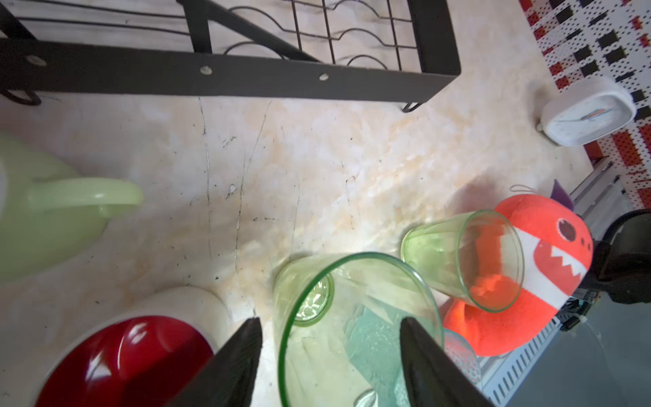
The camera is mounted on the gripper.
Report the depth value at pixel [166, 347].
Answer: 18.4 cm
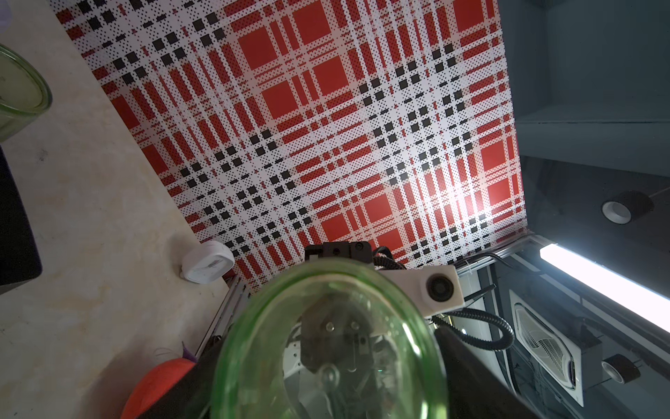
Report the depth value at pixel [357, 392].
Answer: 7.3 cm
